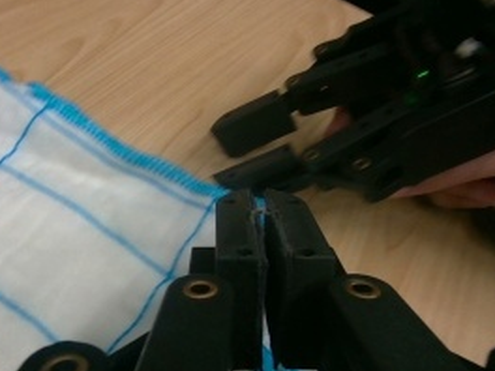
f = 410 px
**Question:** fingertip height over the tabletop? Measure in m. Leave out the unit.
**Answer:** 0.067

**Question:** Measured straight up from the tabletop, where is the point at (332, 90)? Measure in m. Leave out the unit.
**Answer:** 0.050

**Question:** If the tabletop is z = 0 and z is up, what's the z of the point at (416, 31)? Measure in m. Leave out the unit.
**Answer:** 0.086

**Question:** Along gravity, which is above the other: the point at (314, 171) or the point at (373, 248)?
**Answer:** point at (314, 171)

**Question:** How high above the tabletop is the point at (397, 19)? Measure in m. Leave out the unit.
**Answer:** 0.082

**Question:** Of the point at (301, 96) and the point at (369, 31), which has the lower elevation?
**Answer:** point at (301, 96)

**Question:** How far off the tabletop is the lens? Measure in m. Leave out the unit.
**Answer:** 0.159

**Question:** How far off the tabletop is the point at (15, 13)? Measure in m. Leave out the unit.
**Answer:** 0.000

